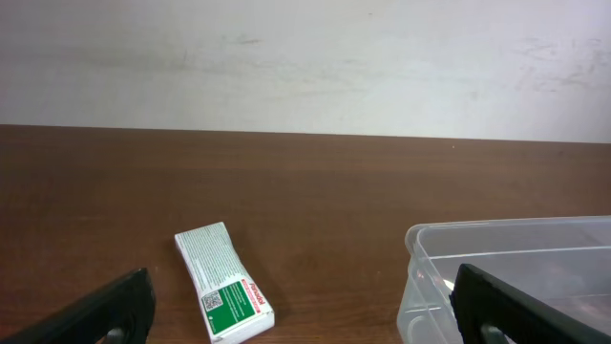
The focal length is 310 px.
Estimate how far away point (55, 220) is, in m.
0.356
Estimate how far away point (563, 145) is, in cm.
69.8
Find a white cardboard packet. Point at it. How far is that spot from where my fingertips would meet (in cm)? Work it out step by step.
Where the fingertips would meet: pixel (303, 282), depth ≈ 9.5 cm
White cardboard packet: pixel (234, 305), depth ≈ 24.7 cm
Ahead = object depth - fingertip depth = 24.7 - 9.5 = 15.2 cm
Right of the fingertips ≈ -5.7 cm
Down from the fingertips ≈ 7.2 cm
Distance = √(ahead² + right² + down²) = √(15.2² + (-5.7)² + 7.2²) = 17.8 cm
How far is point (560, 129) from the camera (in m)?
0.700
